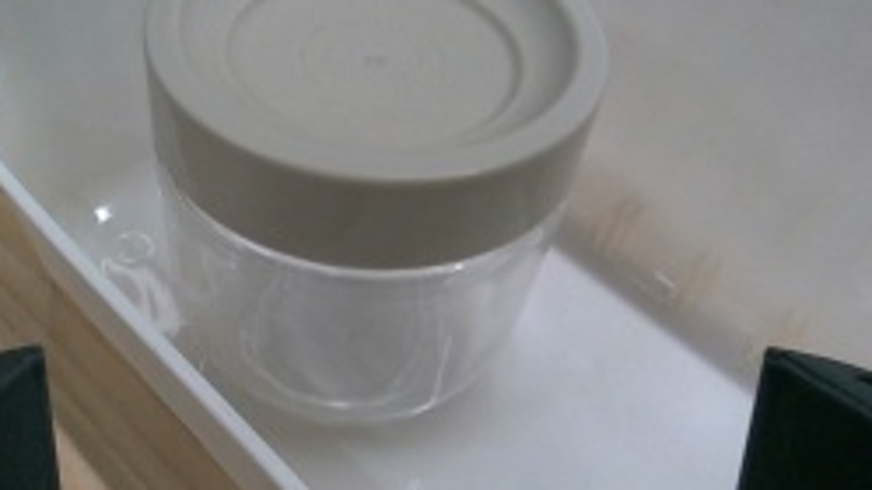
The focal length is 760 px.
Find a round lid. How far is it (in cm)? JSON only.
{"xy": [376, 57], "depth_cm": 13.4}
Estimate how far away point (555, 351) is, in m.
0.200
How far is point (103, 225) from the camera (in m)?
0.220
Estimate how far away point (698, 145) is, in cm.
18.6
